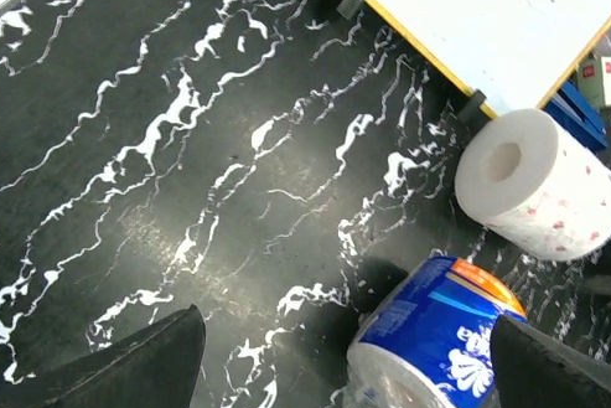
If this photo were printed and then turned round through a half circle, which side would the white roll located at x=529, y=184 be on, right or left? left
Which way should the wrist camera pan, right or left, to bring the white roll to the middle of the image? right
